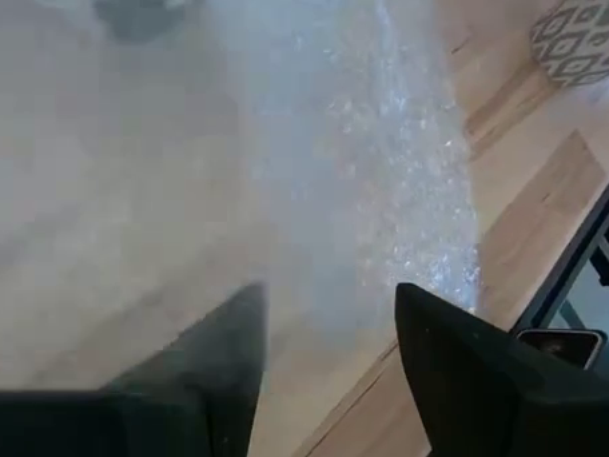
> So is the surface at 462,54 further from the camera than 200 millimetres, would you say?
Yes.
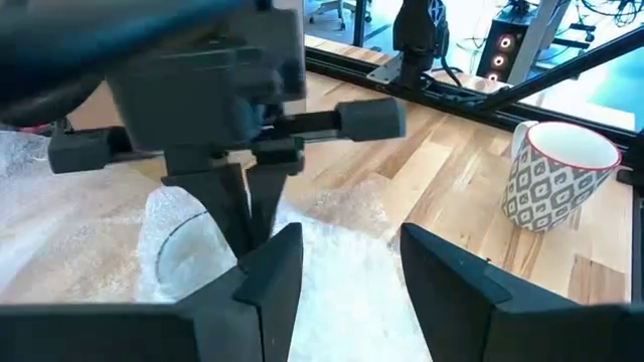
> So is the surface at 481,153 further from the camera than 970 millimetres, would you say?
No.
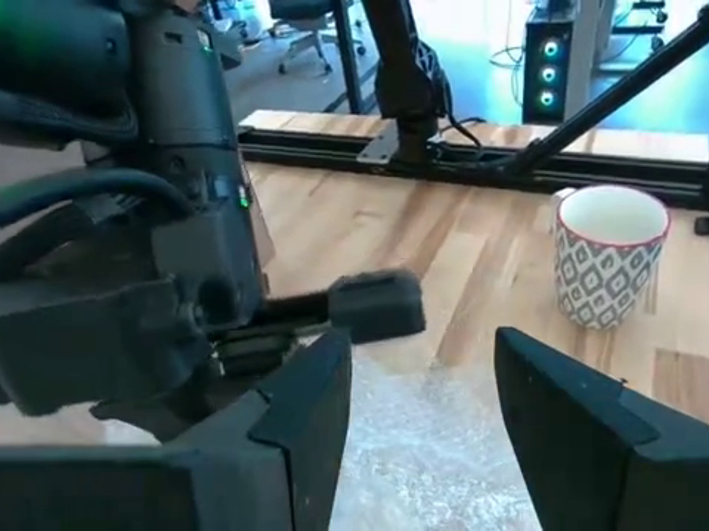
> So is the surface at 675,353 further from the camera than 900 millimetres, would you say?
No.
